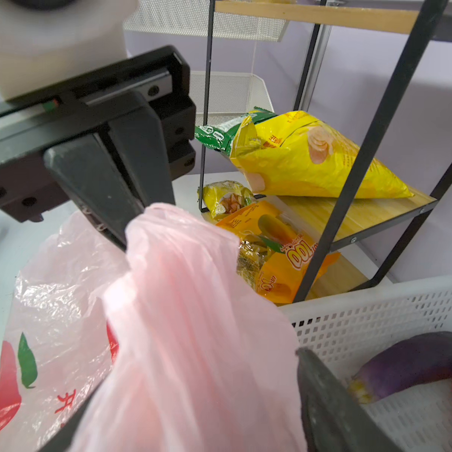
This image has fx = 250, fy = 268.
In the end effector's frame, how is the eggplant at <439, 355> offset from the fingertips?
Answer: 274 millimetres to the right, 189 millimetres down and 139 millimetres forward
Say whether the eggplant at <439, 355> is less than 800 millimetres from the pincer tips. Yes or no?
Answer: yes
